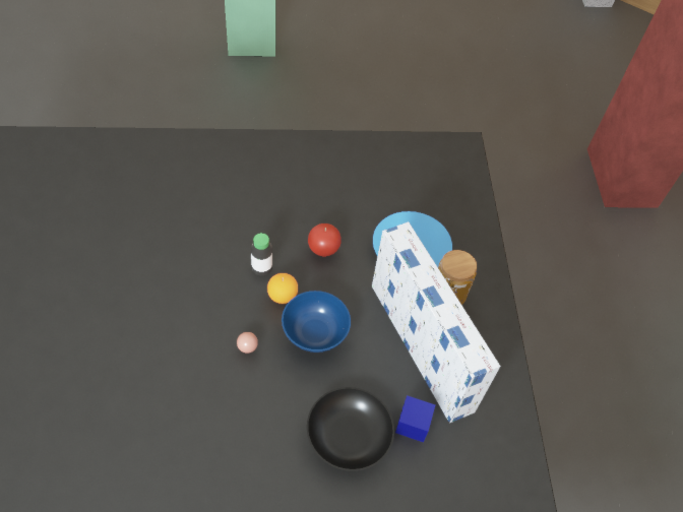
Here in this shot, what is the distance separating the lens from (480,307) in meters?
1.508

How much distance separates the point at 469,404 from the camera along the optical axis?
4.334ft

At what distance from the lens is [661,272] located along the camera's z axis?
8.021 feet

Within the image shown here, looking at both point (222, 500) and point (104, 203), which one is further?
point (104, 203)

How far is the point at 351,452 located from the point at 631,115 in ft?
5.276

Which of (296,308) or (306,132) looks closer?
(296,308)

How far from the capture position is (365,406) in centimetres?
135.3

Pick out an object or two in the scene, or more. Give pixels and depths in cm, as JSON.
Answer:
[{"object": "bowl", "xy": [350, 429], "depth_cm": 133.6}, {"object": "bottle", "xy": [261, 255], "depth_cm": 145.6}, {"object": "ball", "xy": [247, 342], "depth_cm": 138.2}]

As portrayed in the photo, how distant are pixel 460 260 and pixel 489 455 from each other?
1.184ft

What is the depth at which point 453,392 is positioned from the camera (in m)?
1.297

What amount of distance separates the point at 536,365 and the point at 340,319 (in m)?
0.985

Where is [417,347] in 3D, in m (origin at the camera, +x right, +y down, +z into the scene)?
(0.140, 0.171, 1.391)

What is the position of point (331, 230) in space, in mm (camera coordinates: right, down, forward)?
(-20, -53, 1516)

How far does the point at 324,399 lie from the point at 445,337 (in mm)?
253

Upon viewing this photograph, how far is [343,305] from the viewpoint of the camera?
56.46 inches

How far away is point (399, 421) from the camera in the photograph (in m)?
1.301

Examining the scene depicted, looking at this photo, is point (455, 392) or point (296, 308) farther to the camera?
point (296, 308)

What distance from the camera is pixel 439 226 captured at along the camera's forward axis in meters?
1.599
